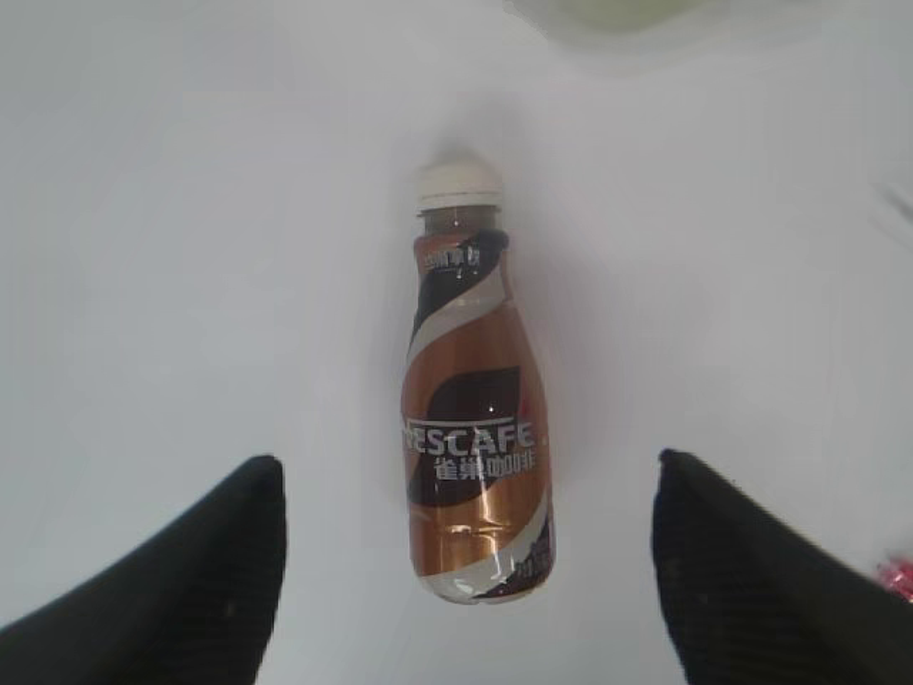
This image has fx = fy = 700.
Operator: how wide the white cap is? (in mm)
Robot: 18 millimeters
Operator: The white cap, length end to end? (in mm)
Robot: 33 millimeters
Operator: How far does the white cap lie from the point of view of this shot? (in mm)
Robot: 262 millimeters
